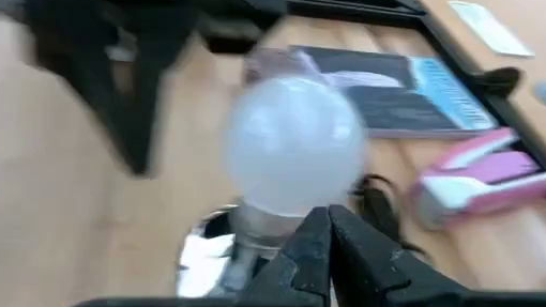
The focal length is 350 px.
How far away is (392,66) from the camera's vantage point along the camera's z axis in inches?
17.06

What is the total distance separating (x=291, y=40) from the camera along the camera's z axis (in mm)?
444

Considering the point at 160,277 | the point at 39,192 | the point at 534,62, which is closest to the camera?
the point at 160,277

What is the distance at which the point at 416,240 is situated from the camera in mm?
272

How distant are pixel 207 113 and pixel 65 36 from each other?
179 mm

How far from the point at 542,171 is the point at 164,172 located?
0.355m

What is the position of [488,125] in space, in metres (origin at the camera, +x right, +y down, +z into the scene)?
(0.237, -0.031, 0.365)

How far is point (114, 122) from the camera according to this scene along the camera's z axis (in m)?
0.157

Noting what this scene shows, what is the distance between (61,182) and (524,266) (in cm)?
36.7

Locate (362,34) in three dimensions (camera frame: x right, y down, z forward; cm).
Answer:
(12.7, -16.8, 48.9)

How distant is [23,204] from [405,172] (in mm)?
302

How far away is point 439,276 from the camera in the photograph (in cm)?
6.0

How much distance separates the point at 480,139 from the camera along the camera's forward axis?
0.328 meters

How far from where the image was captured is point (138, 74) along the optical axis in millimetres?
163

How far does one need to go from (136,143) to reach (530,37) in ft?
2.468

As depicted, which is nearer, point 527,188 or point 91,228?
point 91,228

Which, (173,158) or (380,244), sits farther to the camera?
(173,158)

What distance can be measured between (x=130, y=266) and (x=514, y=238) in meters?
0.312

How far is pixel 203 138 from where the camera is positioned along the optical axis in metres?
0.306

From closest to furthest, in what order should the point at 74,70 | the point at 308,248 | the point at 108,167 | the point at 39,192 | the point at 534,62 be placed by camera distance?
the point at 308,248
the point at 74,70
the point at 39,192
the point at 108,167
the point at 534,62

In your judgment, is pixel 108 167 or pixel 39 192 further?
pixel 108 167

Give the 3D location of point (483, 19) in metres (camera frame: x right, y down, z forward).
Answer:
(0.396, -0.252, 0.634)

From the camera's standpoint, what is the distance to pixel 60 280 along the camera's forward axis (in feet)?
0.687
